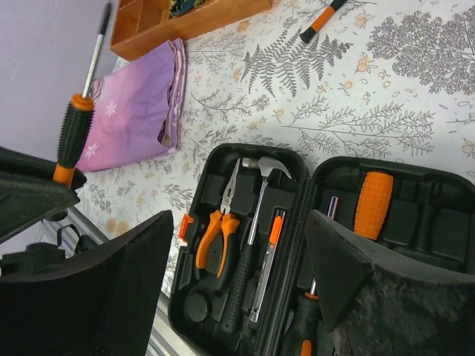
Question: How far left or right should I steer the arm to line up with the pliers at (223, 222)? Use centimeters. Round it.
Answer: 2 centimeters left

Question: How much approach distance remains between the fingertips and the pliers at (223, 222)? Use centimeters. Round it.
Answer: Approximately 11 centimeters

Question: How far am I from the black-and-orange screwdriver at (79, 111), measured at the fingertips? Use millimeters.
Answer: Approximately 95 millimeters

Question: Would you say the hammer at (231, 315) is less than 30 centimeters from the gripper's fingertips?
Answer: Yes

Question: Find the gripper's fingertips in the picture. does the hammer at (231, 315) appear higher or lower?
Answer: Lower

